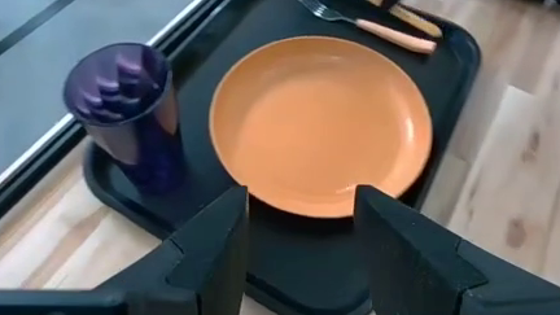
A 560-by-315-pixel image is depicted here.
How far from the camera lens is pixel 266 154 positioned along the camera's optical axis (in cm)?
49.3

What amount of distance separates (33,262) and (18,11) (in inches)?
78.72

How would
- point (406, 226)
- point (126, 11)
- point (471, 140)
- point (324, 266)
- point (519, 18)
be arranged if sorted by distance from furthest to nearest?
point (126, 11)
point (519, 18)
point (471, 140)
point (324, 266)
point (406, 226)

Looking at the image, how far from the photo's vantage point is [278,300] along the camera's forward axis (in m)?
0.41

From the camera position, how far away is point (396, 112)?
51.5 cm

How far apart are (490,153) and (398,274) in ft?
1.59

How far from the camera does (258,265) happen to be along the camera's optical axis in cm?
43.3

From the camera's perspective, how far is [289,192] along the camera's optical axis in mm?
466

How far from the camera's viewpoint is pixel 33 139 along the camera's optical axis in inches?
61.43

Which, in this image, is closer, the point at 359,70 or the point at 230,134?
the point at 230,134

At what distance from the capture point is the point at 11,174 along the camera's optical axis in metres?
0.46

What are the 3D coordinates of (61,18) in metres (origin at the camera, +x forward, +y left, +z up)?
(1.924, 1.040, 0.660)

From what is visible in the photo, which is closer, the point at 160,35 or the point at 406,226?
the point at 406,226

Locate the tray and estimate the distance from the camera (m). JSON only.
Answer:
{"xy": [441, 78], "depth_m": 0.564}

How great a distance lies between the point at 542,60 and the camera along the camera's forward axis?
0.59m

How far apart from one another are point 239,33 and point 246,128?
0.18 meters

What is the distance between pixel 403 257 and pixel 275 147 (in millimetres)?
422

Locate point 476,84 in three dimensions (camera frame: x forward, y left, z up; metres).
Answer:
(0.563, -0.263, 0.098)
